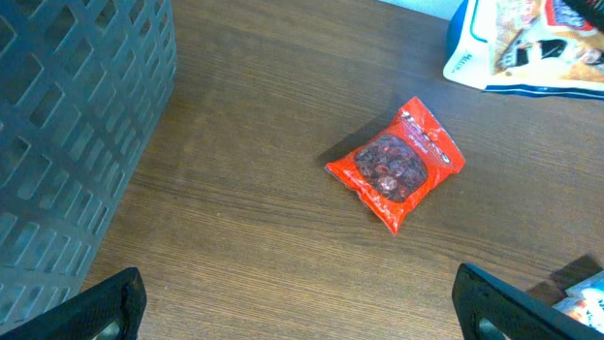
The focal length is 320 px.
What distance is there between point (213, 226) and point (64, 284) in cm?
14.1

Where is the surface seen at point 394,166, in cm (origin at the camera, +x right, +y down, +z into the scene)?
(11.2, -0.5, 38.3)

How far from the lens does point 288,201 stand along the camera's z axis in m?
0.378

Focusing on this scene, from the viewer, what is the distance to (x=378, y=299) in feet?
1.142

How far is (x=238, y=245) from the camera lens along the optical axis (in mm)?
349

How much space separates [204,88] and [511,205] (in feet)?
1.455

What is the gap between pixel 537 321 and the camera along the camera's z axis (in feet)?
0.214

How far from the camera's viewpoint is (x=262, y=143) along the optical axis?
0.403 meters

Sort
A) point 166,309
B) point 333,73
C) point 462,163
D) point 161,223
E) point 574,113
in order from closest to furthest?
point 166,309
point 161,223
point 462,163
point 333,73
point 574,113

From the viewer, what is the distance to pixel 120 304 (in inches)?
3.24

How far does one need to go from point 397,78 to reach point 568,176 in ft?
0.938

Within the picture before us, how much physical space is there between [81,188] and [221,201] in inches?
5.83

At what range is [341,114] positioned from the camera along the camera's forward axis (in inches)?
17.28

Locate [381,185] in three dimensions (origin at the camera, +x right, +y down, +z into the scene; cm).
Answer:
(9.4, 1.8, 37.3)

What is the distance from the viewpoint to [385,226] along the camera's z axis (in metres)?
0.383

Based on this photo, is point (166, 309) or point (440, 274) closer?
point (166, 309)

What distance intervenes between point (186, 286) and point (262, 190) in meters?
0.132

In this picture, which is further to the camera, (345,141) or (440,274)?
(345,141)

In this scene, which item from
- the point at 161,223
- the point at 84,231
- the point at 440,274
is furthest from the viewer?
the point at 440,274

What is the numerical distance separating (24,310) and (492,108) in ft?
1.927

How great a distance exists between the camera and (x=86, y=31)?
19.2cm

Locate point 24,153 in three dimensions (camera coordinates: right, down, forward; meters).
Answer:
(-0.151, -0.009, 0.169)

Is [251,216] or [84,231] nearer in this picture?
[84,231]
